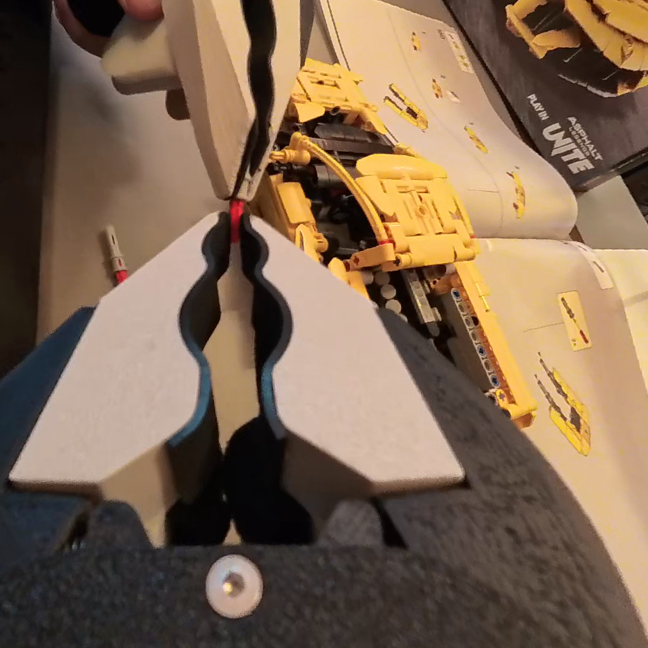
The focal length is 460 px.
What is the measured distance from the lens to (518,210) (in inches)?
15.06

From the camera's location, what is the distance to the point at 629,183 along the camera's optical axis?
7.355ft

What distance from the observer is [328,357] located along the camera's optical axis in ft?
0.28

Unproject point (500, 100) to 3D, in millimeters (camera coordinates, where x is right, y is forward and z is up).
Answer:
(180, 503, 239)

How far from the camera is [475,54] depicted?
509mm

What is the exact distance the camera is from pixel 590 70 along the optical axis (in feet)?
1.48

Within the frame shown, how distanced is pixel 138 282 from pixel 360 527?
2.57 inches

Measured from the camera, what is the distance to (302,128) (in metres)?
0.27

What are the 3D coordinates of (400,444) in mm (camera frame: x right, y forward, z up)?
(10, 74, -17)

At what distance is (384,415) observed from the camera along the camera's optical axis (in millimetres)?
78

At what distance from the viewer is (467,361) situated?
27.4 centimetres

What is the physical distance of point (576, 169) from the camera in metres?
0.48

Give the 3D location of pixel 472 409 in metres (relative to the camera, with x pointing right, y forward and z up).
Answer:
(0.022, 0.081, -0.013)
